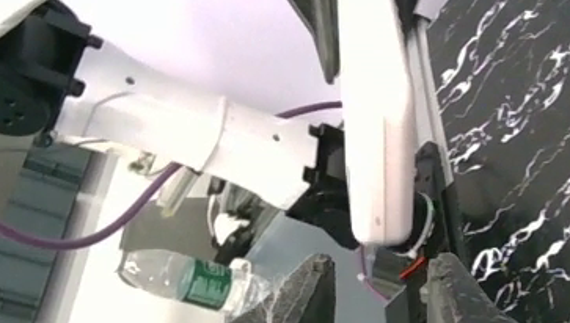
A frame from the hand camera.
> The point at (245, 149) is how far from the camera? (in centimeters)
about 56.1 cm
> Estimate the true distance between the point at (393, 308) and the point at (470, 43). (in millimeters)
about 291 mm
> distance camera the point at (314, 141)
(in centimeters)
about 58.5 cm
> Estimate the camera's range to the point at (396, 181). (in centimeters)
about 16.9 cm
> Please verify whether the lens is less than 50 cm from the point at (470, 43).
no
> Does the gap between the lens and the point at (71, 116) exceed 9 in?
yes
